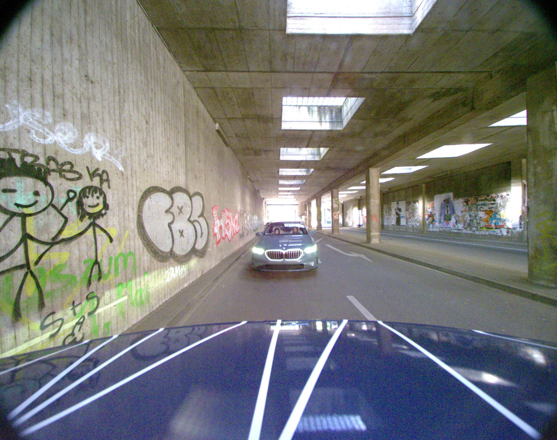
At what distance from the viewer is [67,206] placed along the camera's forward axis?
6.56 feet

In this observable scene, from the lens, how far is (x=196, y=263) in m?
5.04

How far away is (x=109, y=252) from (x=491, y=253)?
42.0 ft

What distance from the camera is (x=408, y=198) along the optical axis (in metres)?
20.0

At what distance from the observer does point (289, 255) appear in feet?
16.4

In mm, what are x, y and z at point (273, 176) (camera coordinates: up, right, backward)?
(3426, -453, -14714)

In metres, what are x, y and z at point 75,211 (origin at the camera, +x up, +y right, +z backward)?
(0.12, -2.16, -2.07)

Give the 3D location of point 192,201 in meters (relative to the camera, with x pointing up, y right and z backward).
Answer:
(0.54, -2.23, -5.02)

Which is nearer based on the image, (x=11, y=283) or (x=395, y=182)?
(x=11, y=283)

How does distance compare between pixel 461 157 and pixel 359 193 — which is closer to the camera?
pixel 461 157

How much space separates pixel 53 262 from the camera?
1831mm

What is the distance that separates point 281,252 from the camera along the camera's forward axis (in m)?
5.16

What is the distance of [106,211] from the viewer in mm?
2461

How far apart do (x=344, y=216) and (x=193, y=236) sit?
37556mm

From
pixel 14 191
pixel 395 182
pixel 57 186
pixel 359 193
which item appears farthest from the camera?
pixel 359 193

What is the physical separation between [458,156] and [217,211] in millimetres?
13296

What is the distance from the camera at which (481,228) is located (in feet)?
42.1

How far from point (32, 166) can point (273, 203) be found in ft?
140

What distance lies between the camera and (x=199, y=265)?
5.24 metres

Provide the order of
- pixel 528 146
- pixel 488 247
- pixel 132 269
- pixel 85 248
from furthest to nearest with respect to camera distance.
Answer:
pixel 488 247 → pixel 528 146 → pixel 132 269 → pixel 85 248

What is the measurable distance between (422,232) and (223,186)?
18.4m

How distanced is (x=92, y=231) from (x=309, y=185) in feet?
57.9

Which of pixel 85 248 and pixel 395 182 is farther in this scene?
pixel 395 182
